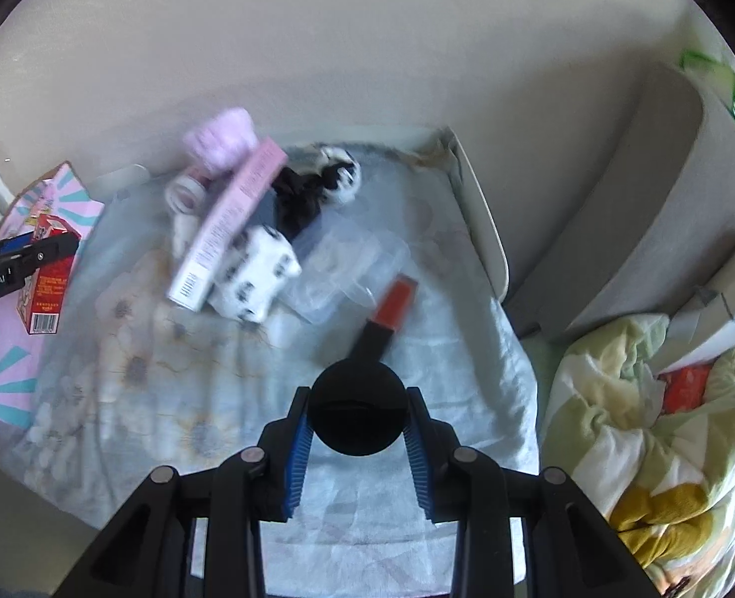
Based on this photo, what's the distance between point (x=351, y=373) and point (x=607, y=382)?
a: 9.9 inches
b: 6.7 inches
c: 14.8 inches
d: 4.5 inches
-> c
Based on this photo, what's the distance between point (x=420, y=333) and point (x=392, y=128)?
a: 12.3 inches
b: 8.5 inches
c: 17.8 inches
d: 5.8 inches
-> b
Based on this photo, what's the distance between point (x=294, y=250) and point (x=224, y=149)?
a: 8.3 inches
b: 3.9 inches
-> b
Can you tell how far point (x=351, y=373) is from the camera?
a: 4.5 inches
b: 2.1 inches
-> a
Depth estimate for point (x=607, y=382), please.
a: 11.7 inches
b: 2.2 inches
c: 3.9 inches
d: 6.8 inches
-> a
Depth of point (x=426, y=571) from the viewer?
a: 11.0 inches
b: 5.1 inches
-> b
